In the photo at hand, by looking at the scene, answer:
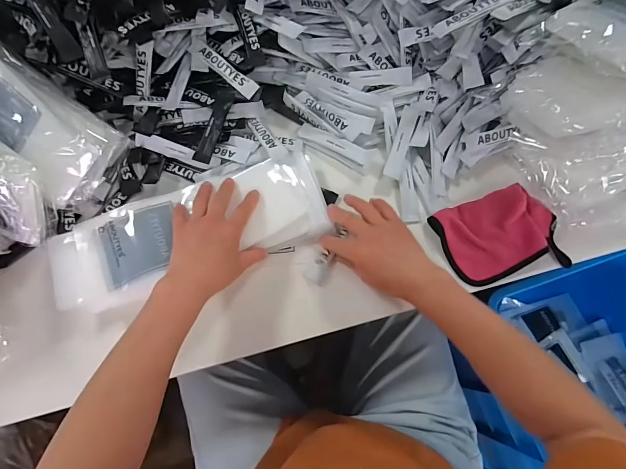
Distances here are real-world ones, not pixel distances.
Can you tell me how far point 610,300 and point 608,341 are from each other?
99 millimetres

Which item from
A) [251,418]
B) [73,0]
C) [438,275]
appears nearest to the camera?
[438,275]

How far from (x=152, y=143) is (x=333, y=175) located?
261 millimetres

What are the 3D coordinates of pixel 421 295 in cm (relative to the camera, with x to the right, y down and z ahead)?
(11.8, 6.6, 37.3)

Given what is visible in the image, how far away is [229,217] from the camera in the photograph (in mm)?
412

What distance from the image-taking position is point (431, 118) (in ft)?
1.63

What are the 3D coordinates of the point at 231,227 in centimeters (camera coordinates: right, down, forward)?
(-9.6, -0.8, 40.3)

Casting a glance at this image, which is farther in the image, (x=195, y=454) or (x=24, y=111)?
(x=195, y=454)

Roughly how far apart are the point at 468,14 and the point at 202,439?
2.276 ft

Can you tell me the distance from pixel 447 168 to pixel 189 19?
0.42 meters

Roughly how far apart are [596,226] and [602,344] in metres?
0.54

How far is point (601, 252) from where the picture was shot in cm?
44.7

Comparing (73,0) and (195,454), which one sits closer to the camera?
(73,0)

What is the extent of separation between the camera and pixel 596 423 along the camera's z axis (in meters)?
0.30

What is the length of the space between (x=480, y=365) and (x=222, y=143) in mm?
425

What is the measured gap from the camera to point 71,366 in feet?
1.41

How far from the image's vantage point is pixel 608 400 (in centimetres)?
76.2

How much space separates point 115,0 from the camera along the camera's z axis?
0.44 metres

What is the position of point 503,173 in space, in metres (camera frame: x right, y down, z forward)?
(0.277, -0.089, 0.498)

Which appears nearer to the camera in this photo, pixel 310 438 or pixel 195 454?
pixel 310 438

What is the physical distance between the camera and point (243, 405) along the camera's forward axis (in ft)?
1.70

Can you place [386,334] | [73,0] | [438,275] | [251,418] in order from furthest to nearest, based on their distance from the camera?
1. [386,334]
2. [251,418]
3. [73,0]
4. [438,275]

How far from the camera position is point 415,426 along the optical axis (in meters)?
0.49
